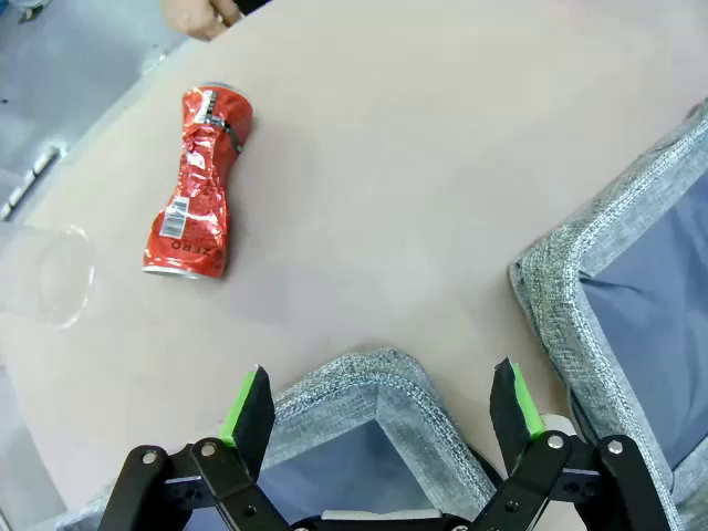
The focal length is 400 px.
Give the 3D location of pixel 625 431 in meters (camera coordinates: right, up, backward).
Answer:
(0.116, -0.069, -0.136)

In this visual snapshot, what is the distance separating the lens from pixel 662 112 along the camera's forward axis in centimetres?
22.1

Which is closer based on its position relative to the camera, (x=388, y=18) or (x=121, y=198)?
(x=388, y=18)

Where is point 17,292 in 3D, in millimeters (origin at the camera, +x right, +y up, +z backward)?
(-344, -21, -300)

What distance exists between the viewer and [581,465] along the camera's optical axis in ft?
0.276

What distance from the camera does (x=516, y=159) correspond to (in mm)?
237

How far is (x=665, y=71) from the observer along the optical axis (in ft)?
0.728

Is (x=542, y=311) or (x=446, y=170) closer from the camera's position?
(x=542, y=311)

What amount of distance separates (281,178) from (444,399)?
17.6 cm

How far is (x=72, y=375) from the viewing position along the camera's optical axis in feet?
0.907

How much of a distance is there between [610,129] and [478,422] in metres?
0.215

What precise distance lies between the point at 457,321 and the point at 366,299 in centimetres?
5.6

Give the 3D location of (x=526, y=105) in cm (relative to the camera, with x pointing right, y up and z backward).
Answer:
(11.4, 11.3, -23.9)

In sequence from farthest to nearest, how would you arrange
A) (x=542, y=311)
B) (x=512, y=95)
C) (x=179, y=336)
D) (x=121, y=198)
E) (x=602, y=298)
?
(x=121, y=198) → (x=179, y=336) → (x=512, y=95) → (x=602, y=298) → (x=542, y=311)

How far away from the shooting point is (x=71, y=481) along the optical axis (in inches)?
10.58

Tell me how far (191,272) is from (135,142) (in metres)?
0.156

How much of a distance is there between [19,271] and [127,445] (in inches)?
8.45

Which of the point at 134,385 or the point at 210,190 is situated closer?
the point at 210,190

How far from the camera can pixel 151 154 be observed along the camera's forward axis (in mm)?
283

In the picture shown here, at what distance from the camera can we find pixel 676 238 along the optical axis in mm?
207

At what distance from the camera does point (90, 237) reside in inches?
11.26

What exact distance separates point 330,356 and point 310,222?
3.36 inches

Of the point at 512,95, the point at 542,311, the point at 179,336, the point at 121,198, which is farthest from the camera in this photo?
the point at 121,198
